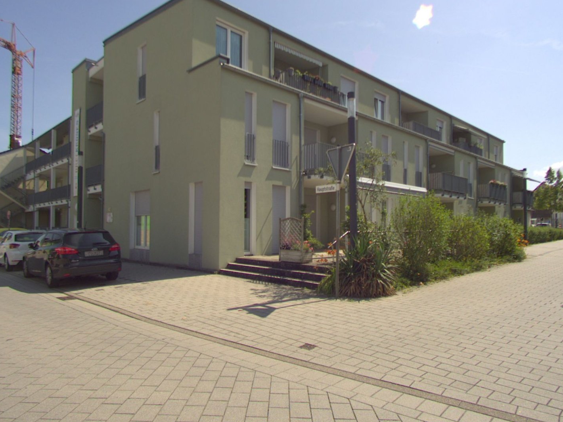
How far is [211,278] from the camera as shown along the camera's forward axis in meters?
11.3

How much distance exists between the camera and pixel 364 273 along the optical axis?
8269 millimetres

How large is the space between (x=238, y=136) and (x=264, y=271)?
4.34m

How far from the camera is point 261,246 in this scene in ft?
43.0

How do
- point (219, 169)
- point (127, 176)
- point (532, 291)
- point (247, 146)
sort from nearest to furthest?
point (532, 291), point (219, 169), point (247, 146), point (127, 176)

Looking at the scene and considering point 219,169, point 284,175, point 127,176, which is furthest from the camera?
point 127,176

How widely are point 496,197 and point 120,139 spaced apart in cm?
2404

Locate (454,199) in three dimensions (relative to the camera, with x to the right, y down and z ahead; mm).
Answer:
(9804, -659, 22800)

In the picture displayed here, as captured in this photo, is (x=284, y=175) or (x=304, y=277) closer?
(x=304, y=277)

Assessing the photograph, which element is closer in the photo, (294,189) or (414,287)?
(414,287)

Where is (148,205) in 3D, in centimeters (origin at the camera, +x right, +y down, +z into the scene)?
(-531, -22, 1565)

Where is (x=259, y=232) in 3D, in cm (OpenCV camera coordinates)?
(-74, 68, 1303)

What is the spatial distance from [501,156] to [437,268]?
96.9 ft

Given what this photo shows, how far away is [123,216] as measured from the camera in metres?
16.9

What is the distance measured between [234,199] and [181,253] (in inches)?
110

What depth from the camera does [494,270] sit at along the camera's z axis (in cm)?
1309

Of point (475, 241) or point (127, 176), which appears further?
point (127, 176)

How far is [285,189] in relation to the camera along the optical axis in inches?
560

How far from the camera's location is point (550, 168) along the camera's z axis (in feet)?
119

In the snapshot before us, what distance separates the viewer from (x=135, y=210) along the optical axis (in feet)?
54.3

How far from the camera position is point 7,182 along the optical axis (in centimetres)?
3864

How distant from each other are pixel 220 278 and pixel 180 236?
2.92 metres

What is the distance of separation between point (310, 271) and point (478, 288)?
158 inches
